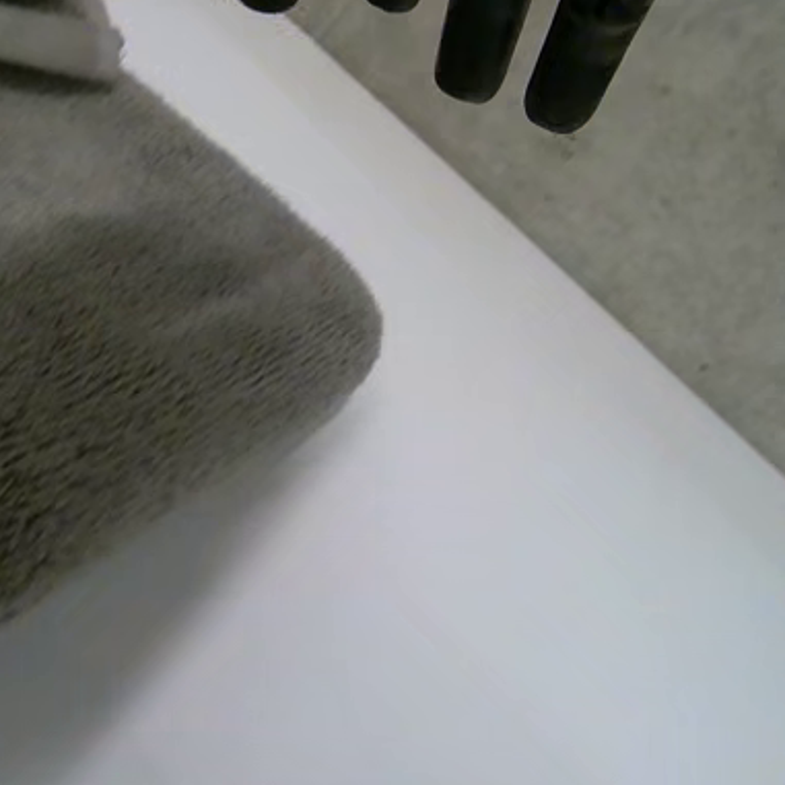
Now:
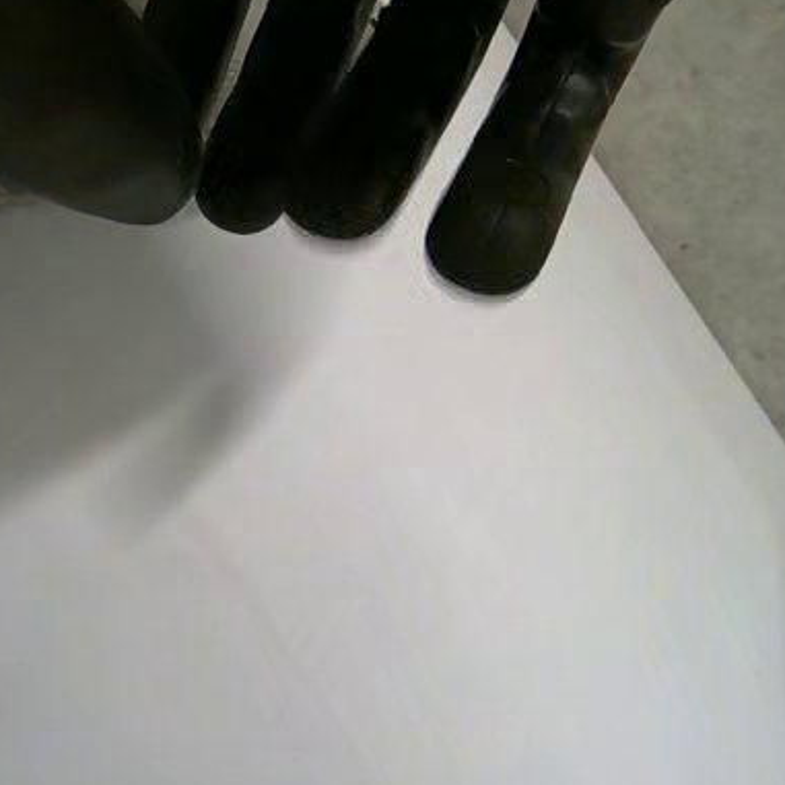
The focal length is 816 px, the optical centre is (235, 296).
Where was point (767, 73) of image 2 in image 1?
[735, 193]
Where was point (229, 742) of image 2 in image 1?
out of view
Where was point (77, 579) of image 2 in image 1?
out of view
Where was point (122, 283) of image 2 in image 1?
[127, 609]
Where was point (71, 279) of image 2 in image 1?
[76, 621]
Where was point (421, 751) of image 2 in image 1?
out of view
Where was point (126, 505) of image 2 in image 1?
out of view
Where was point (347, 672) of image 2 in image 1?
out of view
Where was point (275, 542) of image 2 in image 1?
out of view
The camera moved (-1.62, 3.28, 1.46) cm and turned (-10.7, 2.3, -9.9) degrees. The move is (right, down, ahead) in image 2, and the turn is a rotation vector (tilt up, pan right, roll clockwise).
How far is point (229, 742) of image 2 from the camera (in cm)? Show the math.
In image 1: out of view, so can't triangulate
Estimated depth ≈ 13.9 cm
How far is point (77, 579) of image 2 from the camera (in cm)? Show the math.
In image 1: out of view, so can't triangulate
Estimated depth ≈ 13.4 cm
